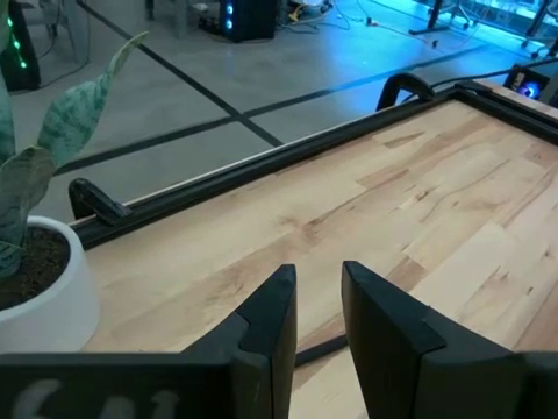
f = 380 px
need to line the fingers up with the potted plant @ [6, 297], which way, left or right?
Left.
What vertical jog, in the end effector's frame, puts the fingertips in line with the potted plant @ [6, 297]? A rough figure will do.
8 centimetres down.
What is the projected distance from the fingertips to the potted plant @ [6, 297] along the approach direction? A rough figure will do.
Roughly 11 centimetres.
